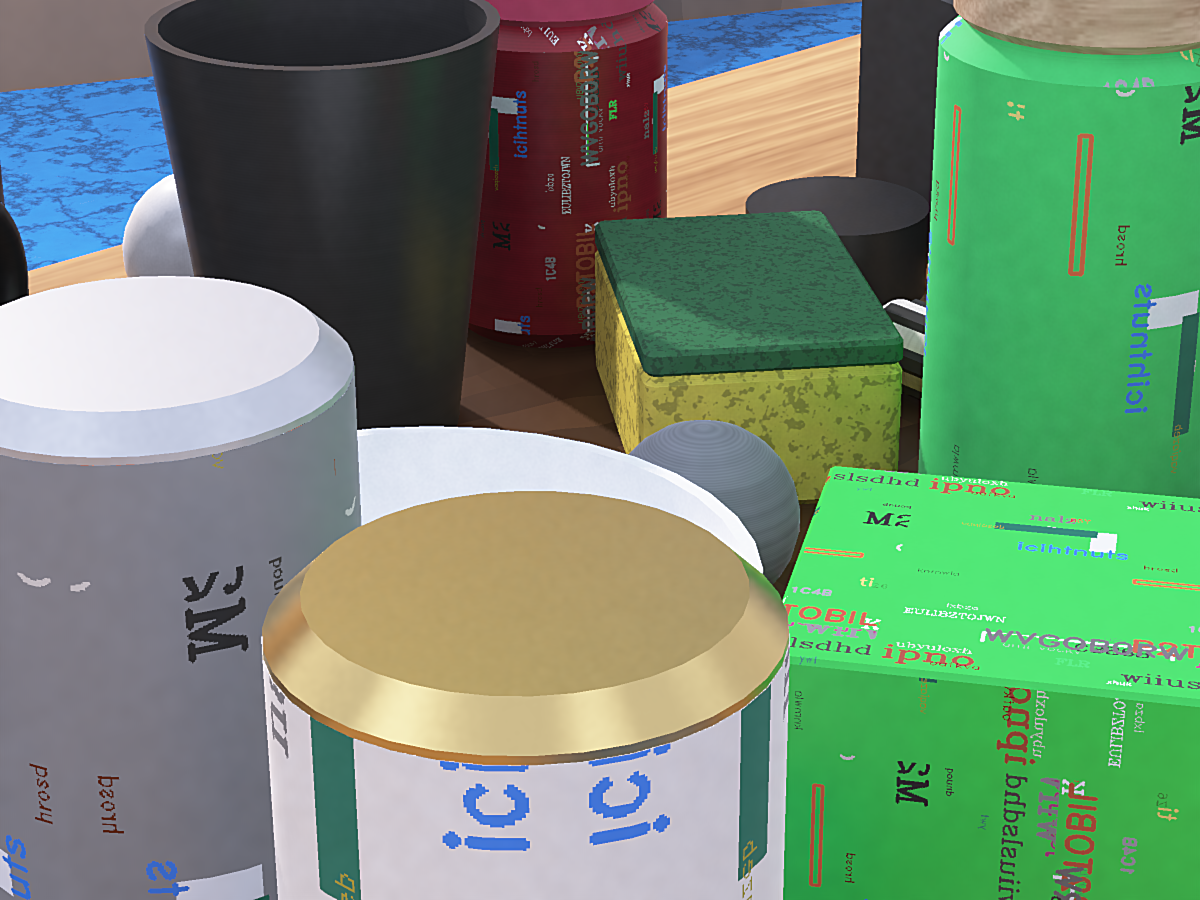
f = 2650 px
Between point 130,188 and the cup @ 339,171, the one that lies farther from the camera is point 130,188.
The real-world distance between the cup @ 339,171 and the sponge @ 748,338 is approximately 96 mm.
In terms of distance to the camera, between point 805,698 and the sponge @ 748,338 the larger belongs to the sponge @ 748,338.
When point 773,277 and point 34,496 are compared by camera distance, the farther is point 773,277.
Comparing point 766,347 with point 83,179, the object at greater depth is point 83,179.
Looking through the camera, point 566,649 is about 253 mm away.
